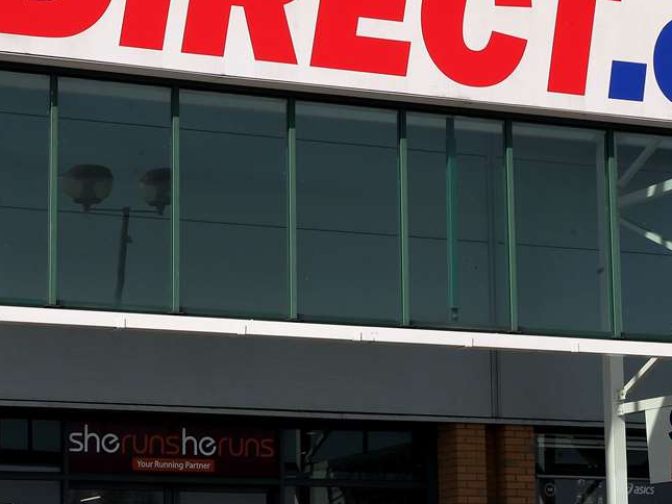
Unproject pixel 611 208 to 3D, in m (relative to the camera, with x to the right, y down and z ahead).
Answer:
(2.47, -0.39, 17.14)

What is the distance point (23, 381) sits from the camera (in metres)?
18.9

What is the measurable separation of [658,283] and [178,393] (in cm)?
520

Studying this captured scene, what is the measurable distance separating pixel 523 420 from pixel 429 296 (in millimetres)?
5037

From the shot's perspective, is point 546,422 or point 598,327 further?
point 546,422

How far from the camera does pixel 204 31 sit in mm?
15902

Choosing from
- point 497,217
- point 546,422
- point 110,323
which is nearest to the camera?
point 110,323

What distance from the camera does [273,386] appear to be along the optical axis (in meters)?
20.1

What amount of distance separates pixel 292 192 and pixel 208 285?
1090 millimetres

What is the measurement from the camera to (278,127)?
16.3 metres

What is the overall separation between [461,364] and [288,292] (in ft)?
17.9

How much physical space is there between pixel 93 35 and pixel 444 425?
24.4 feet

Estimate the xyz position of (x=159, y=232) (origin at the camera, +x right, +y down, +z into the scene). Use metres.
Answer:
(-1.45, -0.16, 15.59)

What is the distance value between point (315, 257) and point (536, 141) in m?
2.61

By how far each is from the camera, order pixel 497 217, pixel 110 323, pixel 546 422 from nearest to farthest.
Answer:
pixel 110 323 → pixel 497 217 → pixel 546 422

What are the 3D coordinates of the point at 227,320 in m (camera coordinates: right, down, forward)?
(-0.90, 0.56, 15.64)

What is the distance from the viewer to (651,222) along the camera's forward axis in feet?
58.1

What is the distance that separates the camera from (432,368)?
20896 mm

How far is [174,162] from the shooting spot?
1571cm

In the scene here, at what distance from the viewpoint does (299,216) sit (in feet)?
52.6

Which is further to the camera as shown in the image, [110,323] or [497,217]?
[497,217]

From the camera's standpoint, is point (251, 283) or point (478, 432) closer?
point (251, 283)

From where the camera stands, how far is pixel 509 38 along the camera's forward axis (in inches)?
672
